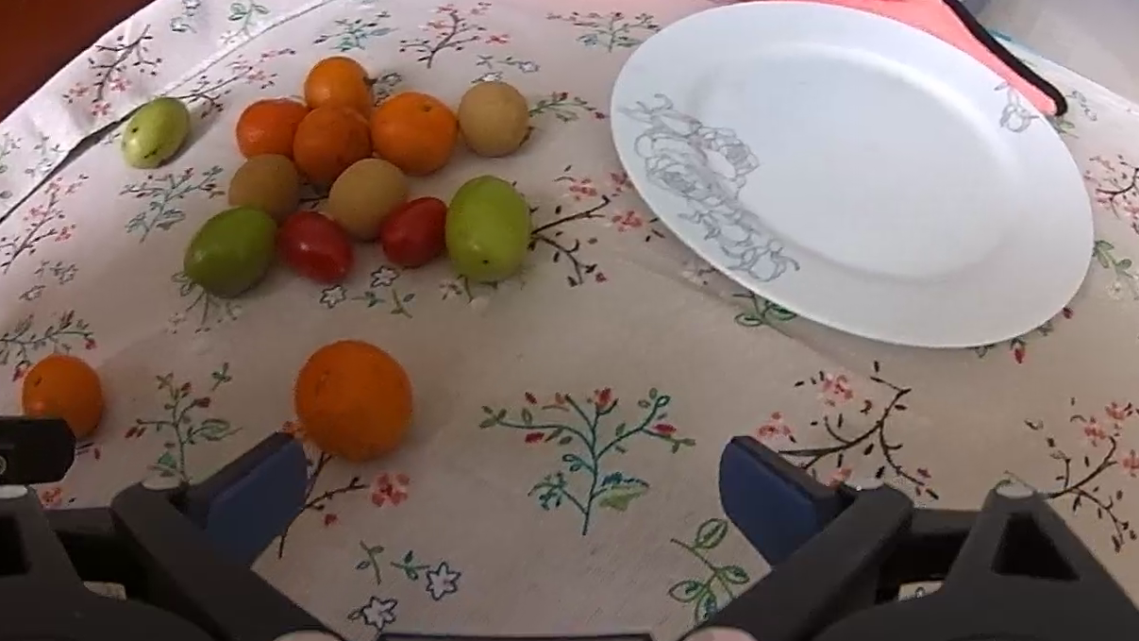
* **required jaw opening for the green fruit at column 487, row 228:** 0.027 meters.
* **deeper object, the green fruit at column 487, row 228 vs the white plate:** The white plate.
